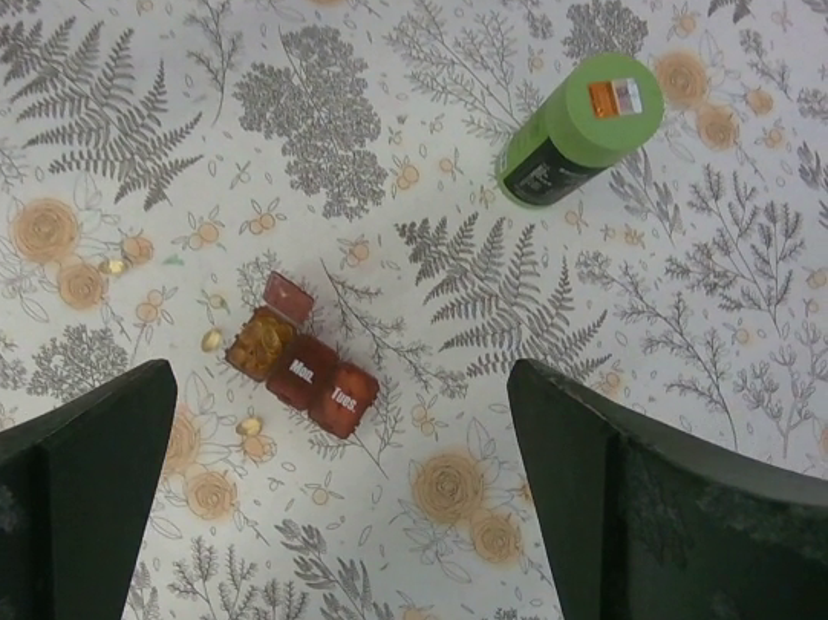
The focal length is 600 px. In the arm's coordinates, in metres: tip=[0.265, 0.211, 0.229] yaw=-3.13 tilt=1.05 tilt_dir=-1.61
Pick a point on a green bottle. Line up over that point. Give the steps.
Green bottle: pixel (605, 109)
Going straight down, the gripper lands at: (315, 393)
Gap right in the picture ≈ 0.137 m
Gap up in the picture ≈ 0.130 m
Picture right, in the arm's axes = (cos(yaw), sin(yaw)) = (cos(-3.13), sin(-3.13)) = (-1.000, -0.012)
Picture up, in the arm's axes = (-sin(yaw), cos(yaw)) = (0.012, -1.000)
Move = gap right * picture right + gap up * picture up = 0.137 * (-1.000, -0.012) + 0.130 * (0.012, -1.000) = (-0.135, -0.132) m
New position = tip + move = (0.265, 0.211) + (-0.135, -0.132) = (0.130, 0.079) m
Distance to move = sqrt((-0.135)^2 + (-0.132)^2) = 0.189 m
Already lined up (within 0.02 m)? 0.189 >= 0.02, so no
